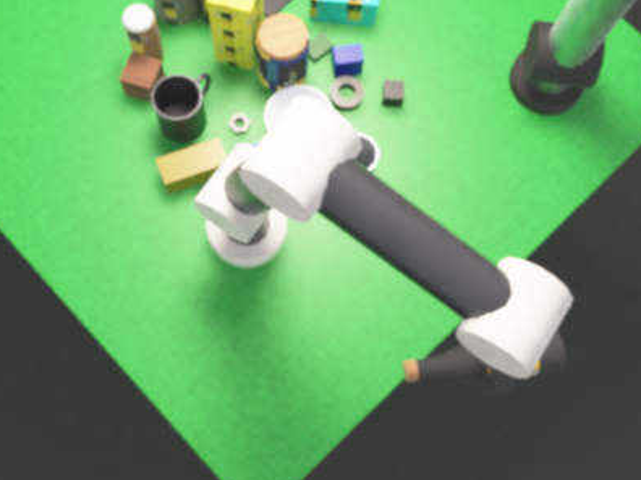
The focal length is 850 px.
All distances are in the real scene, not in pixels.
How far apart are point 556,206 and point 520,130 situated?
0.501ft

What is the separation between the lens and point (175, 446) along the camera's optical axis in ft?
7.207

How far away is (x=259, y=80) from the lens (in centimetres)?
151.2

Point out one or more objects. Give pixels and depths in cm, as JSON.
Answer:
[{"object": "block", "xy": [141, 76], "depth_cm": 144.2}, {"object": "mug", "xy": [180, 102], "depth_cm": 148.8}, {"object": "jar", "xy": [282, 52], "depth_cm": 138.5}]

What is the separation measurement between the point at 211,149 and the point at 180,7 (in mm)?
269

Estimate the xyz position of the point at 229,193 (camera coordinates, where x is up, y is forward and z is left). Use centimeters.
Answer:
(6.5, 117.9, 12.7)

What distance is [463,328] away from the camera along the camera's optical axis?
1010 mm

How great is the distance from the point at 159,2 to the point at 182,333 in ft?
1.891

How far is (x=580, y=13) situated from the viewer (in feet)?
4.102

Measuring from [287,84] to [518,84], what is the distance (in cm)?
41.1

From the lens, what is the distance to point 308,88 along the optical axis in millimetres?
1471

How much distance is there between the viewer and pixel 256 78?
59.55 inches

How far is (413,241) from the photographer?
97.4 centimetres

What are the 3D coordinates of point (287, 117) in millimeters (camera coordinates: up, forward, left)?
(141, 967, 38)

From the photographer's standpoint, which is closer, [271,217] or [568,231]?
[271,217]

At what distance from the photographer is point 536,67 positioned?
139.7 cm
